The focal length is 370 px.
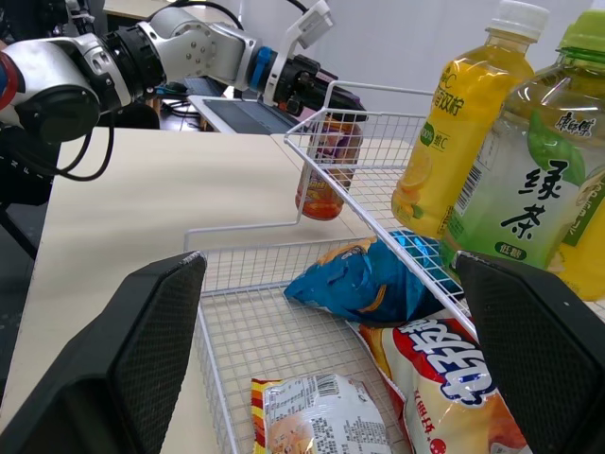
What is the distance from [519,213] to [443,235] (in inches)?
2.20

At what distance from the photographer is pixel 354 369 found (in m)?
0.324

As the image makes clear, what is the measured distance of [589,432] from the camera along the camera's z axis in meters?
0.060

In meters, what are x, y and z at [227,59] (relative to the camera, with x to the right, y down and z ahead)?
(-0.085, -0.184, 0.400)

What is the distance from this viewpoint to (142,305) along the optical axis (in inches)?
2.66

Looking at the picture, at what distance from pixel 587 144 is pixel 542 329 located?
154 mm

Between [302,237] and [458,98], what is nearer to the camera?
[458,98]

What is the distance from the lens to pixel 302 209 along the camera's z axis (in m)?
0.399

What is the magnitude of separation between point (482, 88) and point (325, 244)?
28.0cm

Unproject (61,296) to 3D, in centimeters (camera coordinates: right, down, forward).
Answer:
(-22.2, 6.3, 33.3)

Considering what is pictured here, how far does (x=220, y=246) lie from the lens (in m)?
0.438

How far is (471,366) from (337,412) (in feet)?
0.318

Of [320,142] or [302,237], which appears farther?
[302,237]

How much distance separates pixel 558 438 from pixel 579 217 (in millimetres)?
199

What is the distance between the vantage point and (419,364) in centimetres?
26.7

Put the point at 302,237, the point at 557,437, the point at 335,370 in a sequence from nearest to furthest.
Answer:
the point at 557,437, the point at 335,370, the point at 302,237

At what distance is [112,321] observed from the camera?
0.065 m

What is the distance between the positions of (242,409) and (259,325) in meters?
0.085

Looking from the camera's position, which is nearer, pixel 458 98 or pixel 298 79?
pixel 458 98

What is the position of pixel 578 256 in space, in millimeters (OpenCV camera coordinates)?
(167, 18, 224)

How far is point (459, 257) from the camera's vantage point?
0.102 meters

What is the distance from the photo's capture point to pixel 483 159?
218 millimetres

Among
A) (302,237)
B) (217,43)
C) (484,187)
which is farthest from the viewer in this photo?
(302,237)
